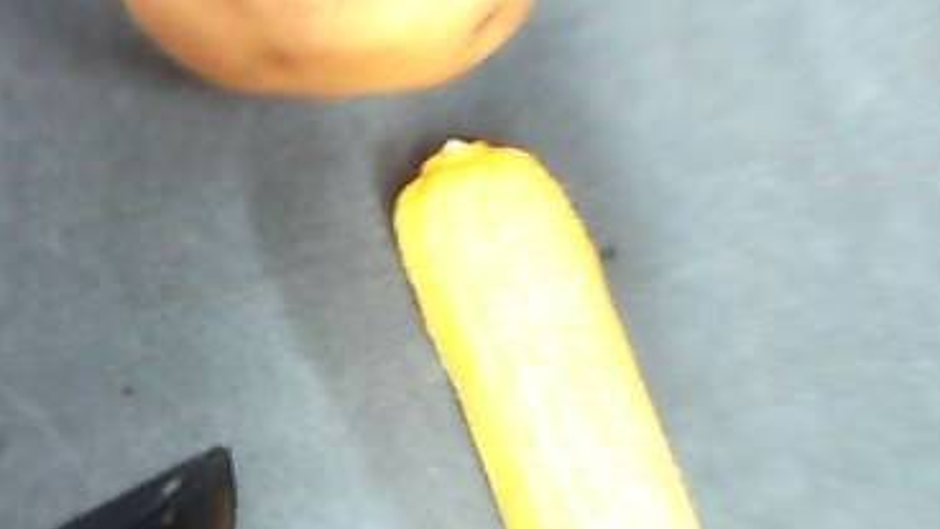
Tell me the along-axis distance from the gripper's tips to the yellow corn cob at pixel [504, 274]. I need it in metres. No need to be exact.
0.12 m.
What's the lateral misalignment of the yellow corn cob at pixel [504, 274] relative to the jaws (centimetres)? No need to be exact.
Left by 3 cm.
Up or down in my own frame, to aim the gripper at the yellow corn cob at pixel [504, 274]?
Down.
